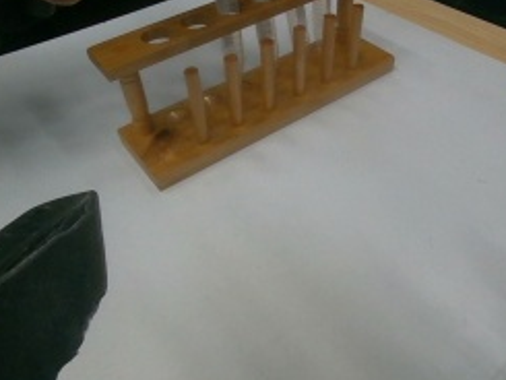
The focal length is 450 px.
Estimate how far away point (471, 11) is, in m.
1.476
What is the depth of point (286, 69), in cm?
38.8
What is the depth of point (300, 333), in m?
0.241
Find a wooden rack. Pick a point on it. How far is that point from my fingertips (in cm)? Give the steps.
Where the fingertips would meet: at (311, 209), depth ~ 11.2 cm
Wooden rack: at (180, 137), depth ~ 33.5 cm
Ahead = object depth - fingertip depth = 33.5 - 11.2 = 22.3 cm
Right of the fingertips ~ -8.0 cm
Down from the fingertips ~ -4.1 cm
Total distance = sqrt(ahead**2 + right**2 + down**2) = sqrt(22.3**2 + (-8.0)**2 + (-4.1)**2) = 24.0 cm
